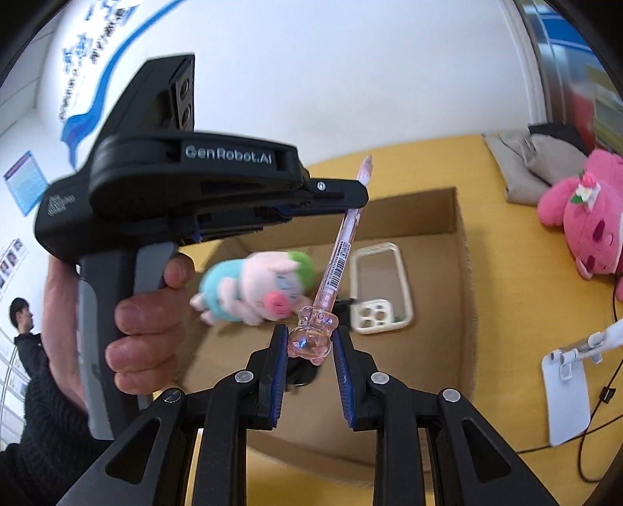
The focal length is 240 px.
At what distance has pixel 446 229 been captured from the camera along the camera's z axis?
32.5 centimetres

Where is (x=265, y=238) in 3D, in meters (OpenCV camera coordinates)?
(-0.081, -0.060, 0.466)

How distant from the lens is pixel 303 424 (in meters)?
0.229

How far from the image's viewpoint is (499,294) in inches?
8.84

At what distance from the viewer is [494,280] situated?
239mm

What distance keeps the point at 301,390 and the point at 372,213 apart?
270mm

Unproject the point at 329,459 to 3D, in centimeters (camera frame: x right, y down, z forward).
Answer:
(2.3, 19.3, 18.8)

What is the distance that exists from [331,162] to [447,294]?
63.5 centimetres

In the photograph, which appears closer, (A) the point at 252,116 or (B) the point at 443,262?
(B) the point at 443,262

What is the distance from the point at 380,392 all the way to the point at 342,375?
0.067ft

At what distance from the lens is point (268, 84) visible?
2.016 ft

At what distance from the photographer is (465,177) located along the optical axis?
40.4 centimetres

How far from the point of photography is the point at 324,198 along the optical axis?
0.412ft

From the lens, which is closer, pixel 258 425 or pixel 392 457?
pixel 392 457

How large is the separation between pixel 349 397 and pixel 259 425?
0.032 m

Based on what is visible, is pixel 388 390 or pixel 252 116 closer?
pixel 388 390

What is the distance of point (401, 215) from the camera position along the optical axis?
0.337 m

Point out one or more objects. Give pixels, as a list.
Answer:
- dark knitted sleeve (43, 428)
- person (23, 331)
